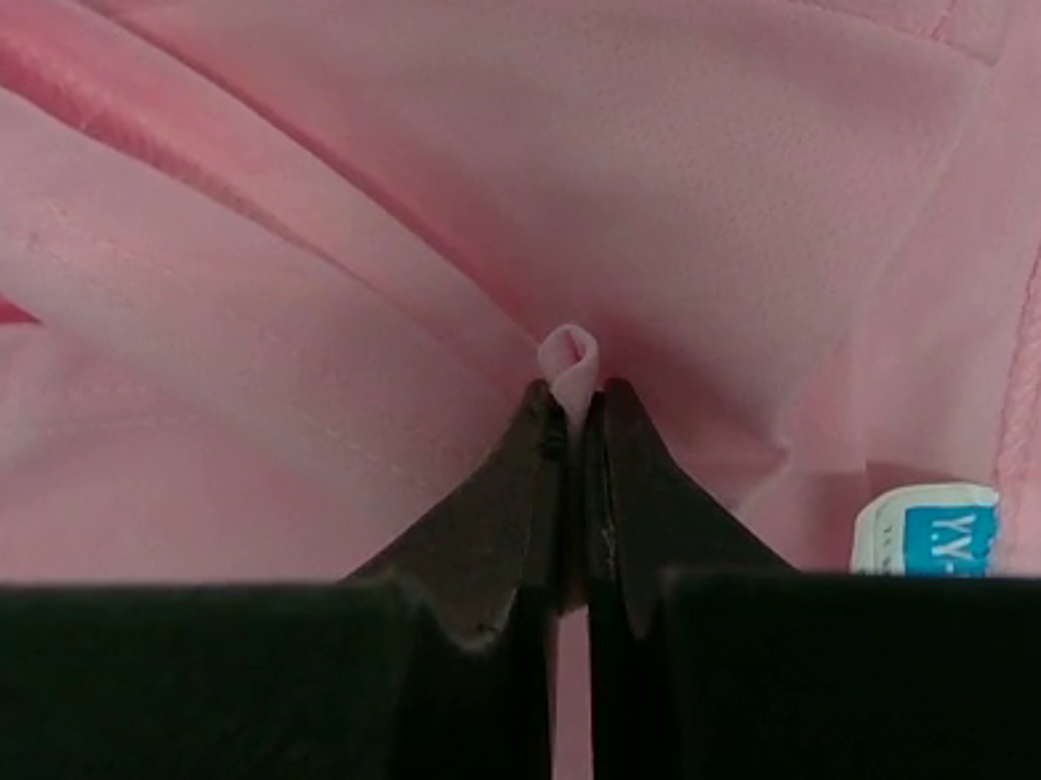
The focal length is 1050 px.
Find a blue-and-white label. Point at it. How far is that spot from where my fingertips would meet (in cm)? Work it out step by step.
Where the fingertips would meet: at (565, 408), depth ~ 14.9 cm
Blue-and-white label: at (927, 536), depth ~ 15.5 cm
Forward = object depth - fingertip depth = 15.5 - 14.9 = 0.6 cm
Right of the fingertips ~ 5.4 cm
Down from the fingertips ~ 2.0 cm
Total distance = sqrt(forward**2 + right**2 + down**2) = sqrt(0.6**2 + 5.4**2 + 2.0**2) = 5.8 cm
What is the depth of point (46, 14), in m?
0.154
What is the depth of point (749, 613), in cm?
3.4
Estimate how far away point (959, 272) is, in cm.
14.9
